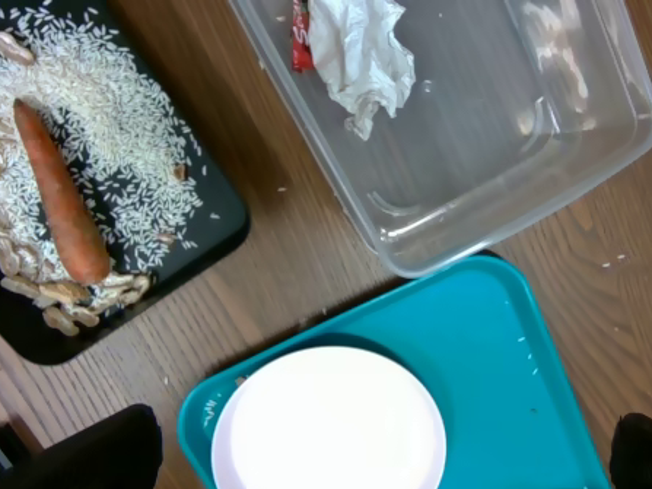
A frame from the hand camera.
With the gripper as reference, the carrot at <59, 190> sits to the left.
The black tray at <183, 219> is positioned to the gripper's left.
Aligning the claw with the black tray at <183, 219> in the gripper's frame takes 6 inches left and 2 inches down.
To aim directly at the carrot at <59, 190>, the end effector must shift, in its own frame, down.
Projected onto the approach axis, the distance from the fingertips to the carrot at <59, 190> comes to 9 inches.
